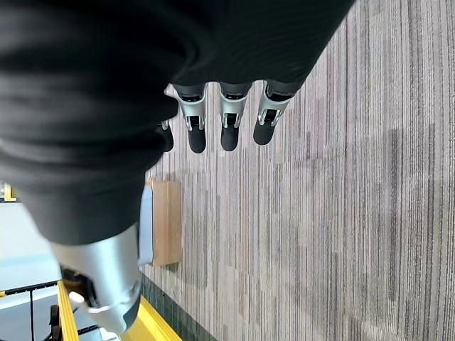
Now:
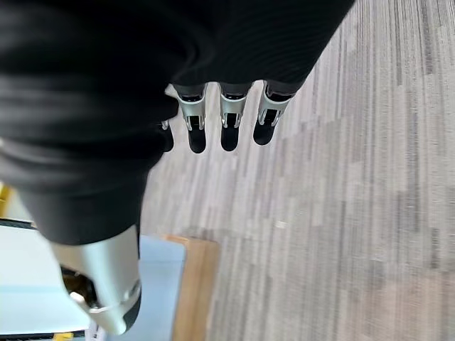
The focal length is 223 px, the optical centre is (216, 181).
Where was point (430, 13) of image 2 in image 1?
out of view
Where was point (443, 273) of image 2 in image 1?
[315, 160]
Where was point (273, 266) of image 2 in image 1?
[219, 186]
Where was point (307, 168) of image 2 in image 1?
hidden
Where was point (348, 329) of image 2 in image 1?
[266, 213]
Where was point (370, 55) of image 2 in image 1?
out of view
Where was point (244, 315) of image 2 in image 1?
[205, 228]
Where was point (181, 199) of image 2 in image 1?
hidden
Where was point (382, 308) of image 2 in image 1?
[284, 193]
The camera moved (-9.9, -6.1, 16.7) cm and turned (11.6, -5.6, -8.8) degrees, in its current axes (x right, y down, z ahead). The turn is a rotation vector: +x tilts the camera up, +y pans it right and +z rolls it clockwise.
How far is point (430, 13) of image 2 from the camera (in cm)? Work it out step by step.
In image 1: out of view, so can't triangulate
Depth ~ 51.0 cm
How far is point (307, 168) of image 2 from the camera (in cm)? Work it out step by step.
In image 1: hidden, so can't triangulate
Depth ~ 70.5 cm
